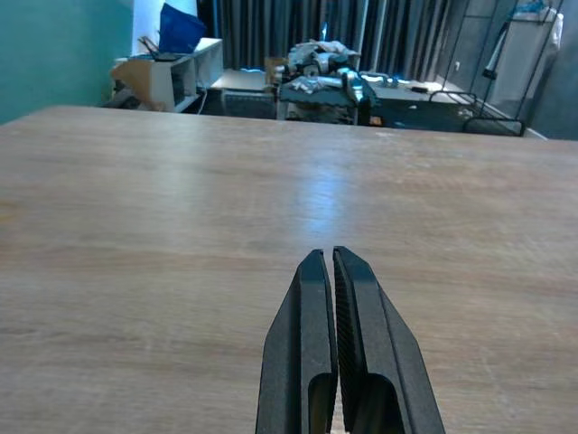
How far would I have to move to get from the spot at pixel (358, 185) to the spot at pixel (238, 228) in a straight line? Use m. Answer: 0.161 meters.
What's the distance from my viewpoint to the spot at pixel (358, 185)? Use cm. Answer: 41.8 centimeters.
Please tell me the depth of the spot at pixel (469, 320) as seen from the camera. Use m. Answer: 0.245 meters.
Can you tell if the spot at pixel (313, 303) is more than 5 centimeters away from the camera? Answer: Yes.
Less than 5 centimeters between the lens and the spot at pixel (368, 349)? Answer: No.
